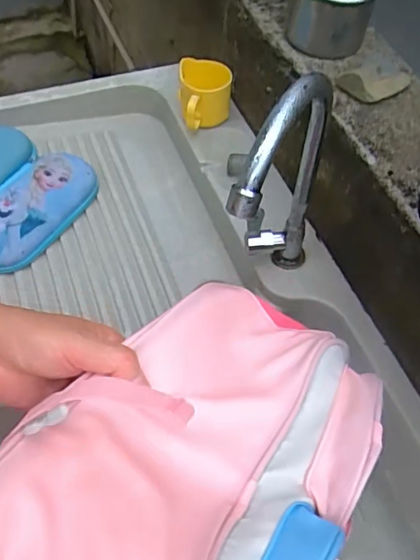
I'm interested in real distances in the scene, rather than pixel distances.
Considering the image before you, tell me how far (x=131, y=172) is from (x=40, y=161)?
131mm

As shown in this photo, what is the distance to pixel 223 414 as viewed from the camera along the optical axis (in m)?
0.356

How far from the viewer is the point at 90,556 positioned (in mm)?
246

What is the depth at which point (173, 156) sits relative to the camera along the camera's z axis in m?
0.795

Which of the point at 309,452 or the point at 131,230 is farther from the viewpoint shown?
the point at 131,230

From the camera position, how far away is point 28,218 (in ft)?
2.245

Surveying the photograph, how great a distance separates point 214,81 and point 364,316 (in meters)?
0.390

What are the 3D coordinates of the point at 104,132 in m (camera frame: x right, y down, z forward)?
(-0.168, -0.235, 0.827)

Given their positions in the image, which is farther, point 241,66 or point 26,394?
point 241,66

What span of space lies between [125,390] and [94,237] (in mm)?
477

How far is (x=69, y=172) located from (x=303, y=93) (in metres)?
0.449

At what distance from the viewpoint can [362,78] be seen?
1.881 ft

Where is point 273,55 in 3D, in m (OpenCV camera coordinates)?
(0.083, -0.292, 0.668)

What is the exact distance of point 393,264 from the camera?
0.550 meters

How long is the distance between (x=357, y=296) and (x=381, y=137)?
19.2 cm

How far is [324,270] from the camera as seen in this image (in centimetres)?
65.6

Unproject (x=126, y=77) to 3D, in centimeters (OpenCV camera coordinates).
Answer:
(-13.6, -33.1, 84.4)

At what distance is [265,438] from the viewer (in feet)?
1.176

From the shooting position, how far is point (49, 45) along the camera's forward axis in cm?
195.6

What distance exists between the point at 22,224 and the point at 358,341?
451mm

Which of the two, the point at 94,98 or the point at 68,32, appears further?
the point at 68,32

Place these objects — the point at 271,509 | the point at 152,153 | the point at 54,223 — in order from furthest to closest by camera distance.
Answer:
the point at 152,153 → the point at 54,223 → the point at 271,509

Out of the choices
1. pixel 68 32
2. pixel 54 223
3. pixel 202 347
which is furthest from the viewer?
pixel 68 32
